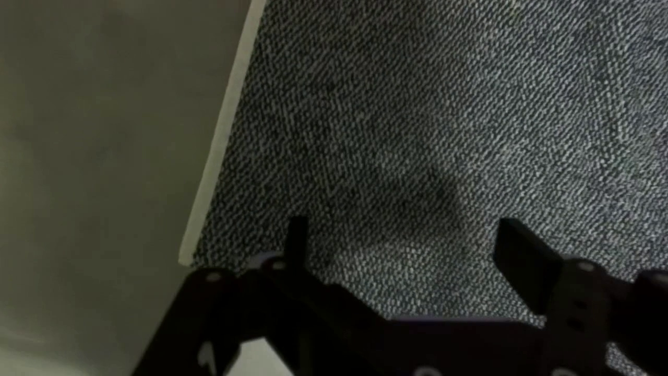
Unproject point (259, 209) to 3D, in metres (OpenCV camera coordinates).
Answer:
(-0.036, 0.009, 0.183)

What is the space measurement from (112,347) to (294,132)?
14.4 centimetres

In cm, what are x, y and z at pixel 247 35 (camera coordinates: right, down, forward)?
(-4.3, -7.6, 18.8)

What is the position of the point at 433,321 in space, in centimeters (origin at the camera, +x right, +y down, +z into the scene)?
(2.5, 3.3, 9.7)

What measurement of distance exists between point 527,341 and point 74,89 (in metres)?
0.224

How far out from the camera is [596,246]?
0.677ft

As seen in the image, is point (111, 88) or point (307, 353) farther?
point (111, 88)

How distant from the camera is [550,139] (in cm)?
20.2

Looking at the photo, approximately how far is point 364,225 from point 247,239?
0.058m

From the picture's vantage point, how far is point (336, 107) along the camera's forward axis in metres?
0.190

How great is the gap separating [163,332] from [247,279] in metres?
0.033

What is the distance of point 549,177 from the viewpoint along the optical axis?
0.665 ft

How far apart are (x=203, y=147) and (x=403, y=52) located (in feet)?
0.374

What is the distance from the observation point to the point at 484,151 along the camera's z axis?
0.199 meters

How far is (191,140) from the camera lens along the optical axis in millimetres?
201

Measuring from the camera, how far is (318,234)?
0.190 metres

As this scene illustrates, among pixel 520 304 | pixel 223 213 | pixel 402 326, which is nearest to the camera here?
pixel 402 326

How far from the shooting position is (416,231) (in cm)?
19.6

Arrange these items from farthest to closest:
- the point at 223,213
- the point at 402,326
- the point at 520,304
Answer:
the point at 520,304 → the point at 223,213 → the point at 402,326

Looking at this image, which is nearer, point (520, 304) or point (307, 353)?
point (307, 353)

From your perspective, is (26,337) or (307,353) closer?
(307,353)

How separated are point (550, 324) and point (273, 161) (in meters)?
0.134

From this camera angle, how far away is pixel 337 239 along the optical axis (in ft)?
0.628
